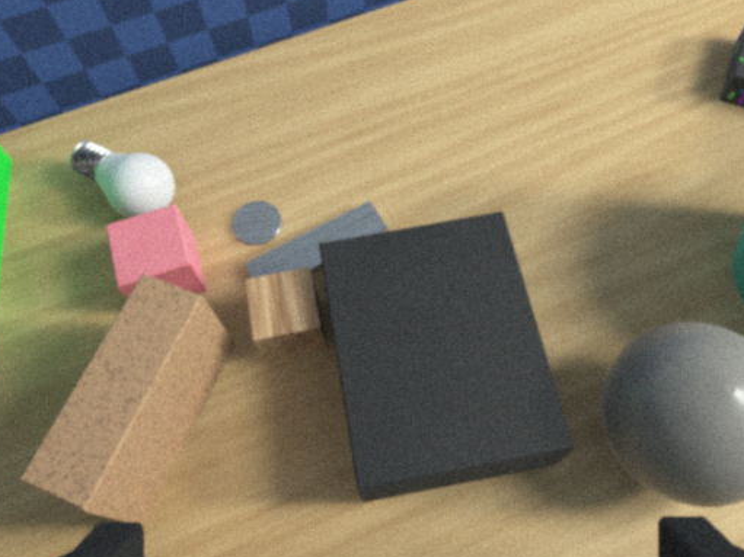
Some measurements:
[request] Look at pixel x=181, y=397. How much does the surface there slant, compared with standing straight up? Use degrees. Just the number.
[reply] 0
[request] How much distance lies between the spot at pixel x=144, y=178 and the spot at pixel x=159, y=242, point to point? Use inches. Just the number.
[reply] 1.4
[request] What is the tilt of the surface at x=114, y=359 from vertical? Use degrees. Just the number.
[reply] 90
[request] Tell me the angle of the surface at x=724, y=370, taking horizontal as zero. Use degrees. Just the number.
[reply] 10
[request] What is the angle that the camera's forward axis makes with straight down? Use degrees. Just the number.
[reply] 23
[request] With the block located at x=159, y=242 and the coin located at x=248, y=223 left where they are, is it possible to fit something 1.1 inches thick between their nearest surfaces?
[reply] nope
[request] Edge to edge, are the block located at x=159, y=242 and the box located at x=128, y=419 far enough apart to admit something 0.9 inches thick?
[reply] nope
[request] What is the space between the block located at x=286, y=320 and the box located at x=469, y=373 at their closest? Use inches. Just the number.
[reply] 0.2
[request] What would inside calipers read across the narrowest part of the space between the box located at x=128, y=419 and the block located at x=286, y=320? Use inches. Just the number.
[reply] 0.5
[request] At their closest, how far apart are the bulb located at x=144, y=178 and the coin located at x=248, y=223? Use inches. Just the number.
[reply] 1.2
